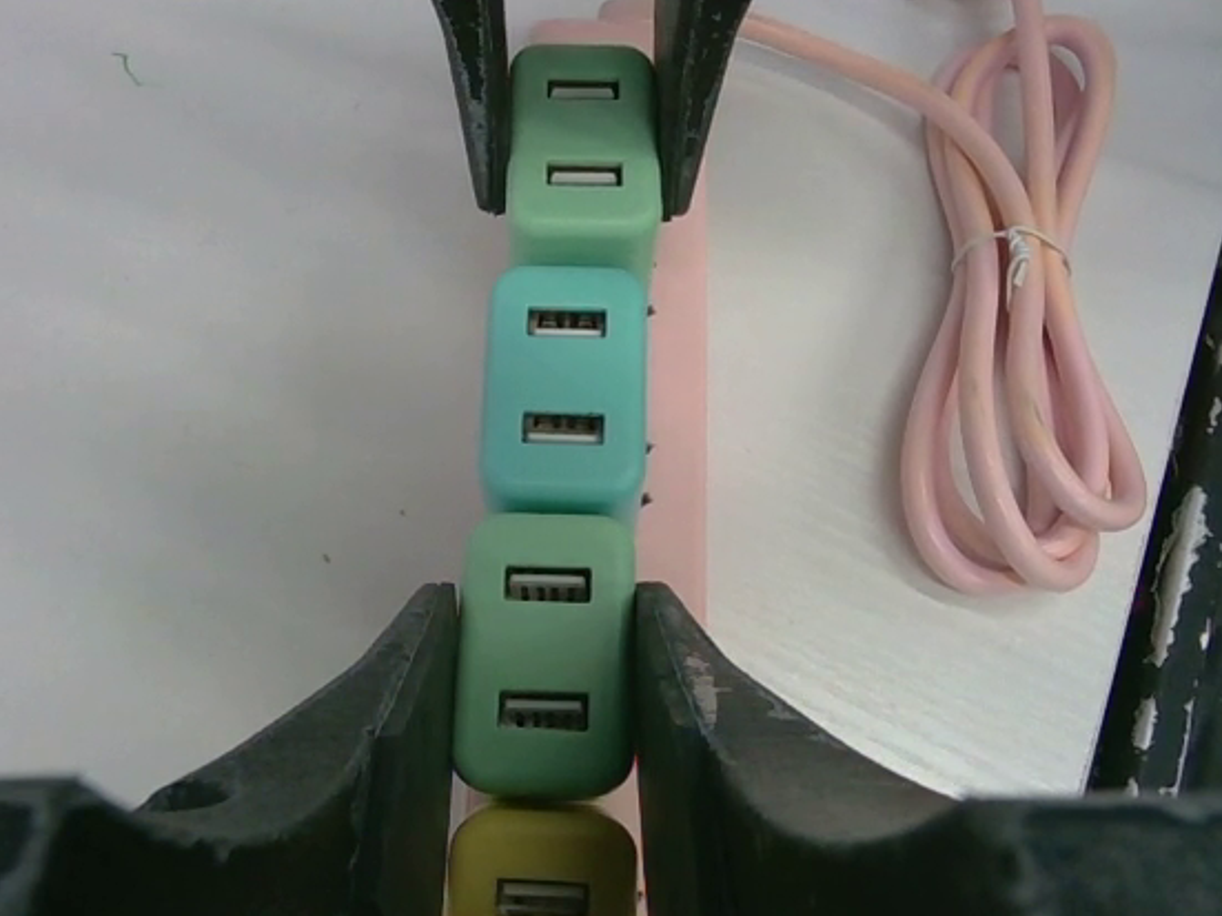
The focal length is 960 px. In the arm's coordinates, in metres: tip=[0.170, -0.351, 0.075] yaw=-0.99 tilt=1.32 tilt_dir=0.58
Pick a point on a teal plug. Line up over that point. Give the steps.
Teal plug: at (568, 316)
Spot straight below the gripper: (548, 604)
Gap right in the image ≈ 0.004 m
Gap up in the image ≈ 0.043 m
Image right, in the arm's axes = (cos(yaw), sin(yaw)) = (cos(-0.99), sin(-0.99)) = (0.549, -0.836)
Image up, in the arm's axes = (-sin(yaw), cos(yaw)) = (0.836, 0.549)
Move = gap right × image right + gap up × image up = 0.004 × (0.549, -0.836) + 0.043 × (0.836, 0.549) = (0.038, 0.020) m
Goal = tip + move = (0.170, -0.351) + (0.038, 0.020) = (0.208, -0.331) m
Length of the move = √(0.038² + 0.020²) = 0.043 m
Lined up before the move (within 0.02 m)? 0.043 ≥ 0.02, so no
